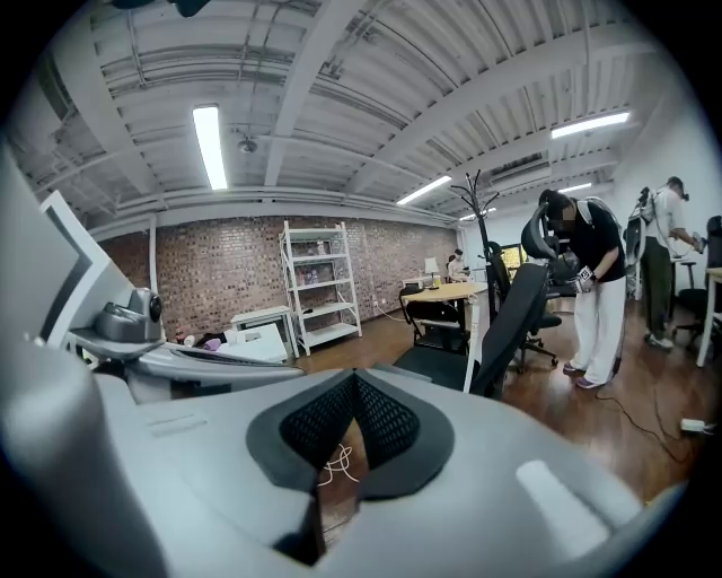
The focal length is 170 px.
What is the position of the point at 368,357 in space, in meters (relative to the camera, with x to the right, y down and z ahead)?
(0.124, 0.929, 2.081)

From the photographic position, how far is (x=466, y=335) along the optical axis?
49.57 inches

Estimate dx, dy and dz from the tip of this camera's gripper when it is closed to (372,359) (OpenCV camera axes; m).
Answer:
(0.183, 0.871, 1.892)

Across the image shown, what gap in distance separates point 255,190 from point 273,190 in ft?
0.896

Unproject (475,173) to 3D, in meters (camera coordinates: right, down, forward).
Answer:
(2.271, -2.171, 2.570)

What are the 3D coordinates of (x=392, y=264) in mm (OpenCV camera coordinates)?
(824, -499, 4131)

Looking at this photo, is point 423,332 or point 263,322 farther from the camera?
point 423,332

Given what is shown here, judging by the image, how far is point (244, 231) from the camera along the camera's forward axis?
2.447 meters

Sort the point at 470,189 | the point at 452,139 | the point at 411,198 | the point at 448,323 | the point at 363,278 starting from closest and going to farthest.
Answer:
the point at 448,323 → the point at 470,189 → the point at 452,139 → the point at 411,198 → the point at 363,278

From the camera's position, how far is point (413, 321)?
1444 millimetres

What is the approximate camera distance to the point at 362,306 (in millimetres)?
3612

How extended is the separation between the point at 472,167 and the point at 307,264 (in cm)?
371.8

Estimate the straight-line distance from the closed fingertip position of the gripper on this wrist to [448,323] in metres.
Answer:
1.033

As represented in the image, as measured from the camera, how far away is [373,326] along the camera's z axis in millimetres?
3244

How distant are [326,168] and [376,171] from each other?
2.829 ft

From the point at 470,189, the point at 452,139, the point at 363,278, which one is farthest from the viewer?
the point at 363,278

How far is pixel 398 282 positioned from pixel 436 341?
2.970m

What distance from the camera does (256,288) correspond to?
2.535 meters

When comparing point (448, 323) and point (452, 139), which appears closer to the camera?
point (448, 323)

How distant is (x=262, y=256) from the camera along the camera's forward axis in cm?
260.4

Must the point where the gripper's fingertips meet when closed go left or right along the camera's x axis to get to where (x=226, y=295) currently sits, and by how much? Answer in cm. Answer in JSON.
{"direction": "left", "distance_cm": 206.3}

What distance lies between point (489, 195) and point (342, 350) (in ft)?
17.156

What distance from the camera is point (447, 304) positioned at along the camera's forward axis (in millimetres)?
1097

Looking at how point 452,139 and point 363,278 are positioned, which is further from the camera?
point 363,278

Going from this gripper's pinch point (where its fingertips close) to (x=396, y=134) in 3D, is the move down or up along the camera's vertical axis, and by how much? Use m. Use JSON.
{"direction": "up", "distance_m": 2.191}

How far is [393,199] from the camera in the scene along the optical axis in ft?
13.909

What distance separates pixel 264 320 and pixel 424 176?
411.8cm
